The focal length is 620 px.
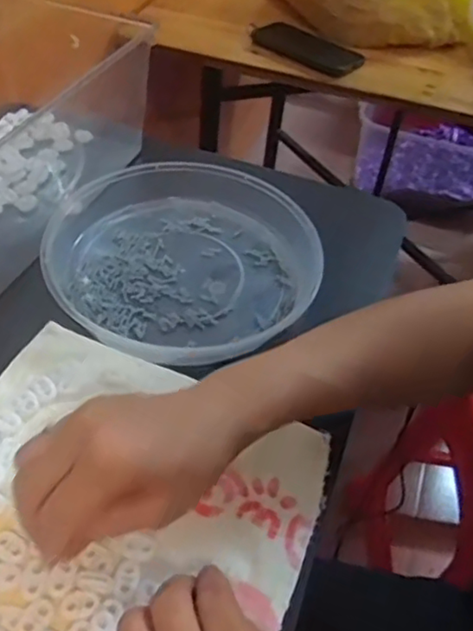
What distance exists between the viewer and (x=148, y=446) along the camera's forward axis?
1.072 ft

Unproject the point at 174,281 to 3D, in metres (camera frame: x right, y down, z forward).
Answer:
(-0.056, -0.031, 0.545)

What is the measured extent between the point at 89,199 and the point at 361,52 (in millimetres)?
565

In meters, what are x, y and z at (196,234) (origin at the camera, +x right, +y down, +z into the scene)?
(-0.039, -0.079, 0.589)

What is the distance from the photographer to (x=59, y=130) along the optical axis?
0.680 m

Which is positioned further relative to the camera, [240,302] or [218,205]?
[218,205]

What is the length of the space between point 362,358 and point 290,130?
192.5 cm

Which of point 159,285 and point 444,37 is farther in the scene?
point 444,37

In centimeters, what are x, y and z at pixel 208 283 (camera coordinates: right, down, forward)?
(-2.5, -3.0, 54.8)

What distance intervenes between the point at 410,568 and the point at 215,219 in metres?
0.903

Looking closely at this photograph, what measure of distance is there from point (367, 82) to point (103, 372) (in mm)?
624

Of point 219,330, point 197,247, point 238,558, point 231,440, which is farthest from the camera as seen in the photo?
point 197,247

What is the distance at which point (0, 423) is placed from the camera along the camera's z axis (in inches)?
17.04

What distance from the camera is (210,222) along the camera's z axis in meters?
0.603

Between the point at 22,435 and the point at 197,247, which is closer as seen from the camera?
the point at 22,435

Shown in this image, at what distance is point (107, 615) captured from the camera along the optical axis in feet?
1.173

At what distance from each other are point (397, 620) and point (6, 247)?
0.449 m

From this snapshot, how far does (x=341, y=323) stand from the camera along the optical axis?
0.418 meters

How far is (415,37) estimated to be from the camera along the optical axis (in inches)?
36.88

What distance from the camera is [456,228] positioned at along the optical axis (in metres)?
1.971

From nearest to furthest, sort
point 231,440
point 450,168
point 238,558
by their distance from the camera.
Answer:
point 231,440 < point 238,558 < point 450,168

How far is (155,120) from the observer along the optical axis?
1493 mm

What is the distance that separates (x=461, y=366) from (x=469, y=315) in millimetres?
34
